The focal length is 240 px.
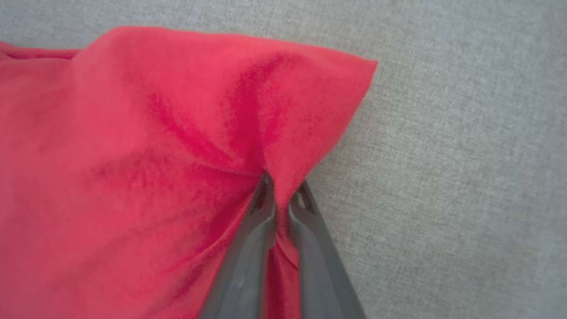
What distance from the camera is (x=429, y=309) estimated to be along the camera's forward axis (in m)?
0.099

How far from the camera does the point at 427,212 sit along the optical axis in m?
0.100

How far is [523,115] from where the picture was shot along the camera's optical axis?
0.099 m

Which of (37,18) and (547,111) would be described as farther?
(37,18)

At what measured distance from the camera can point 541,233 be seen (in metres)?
0.095

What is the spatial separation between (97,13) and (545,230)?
232 mm

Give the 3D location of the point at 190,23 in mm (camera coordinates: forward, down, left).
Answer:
(111, -65, 44)

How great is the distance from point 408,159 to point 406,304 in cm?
6.1

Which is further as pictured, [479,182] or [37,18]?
[37,18]

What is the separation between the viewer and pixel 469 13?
0.339 feet

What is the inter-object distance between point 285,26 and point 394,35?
0.164 feet

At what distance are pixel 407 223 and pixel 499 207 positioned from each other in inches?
1.57

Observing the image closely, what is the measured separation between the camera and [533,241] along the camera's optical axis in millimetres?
96

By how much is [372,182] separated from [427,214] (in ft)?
0.087

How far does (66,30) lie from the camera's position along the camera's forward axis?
0.117 metres

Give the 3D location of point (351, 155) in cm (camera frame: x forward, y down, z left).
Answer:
(10.3, -0.2, -3.0)

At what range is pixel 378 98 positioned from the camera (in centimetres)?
10.3

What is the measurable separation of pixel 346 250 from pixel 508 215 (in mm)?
71

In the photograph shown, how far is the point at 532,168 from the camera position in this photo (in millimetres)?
97

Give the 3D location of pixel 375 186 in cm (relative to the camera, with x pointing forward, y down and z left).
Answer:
(10.2, 1.2, -3.9)
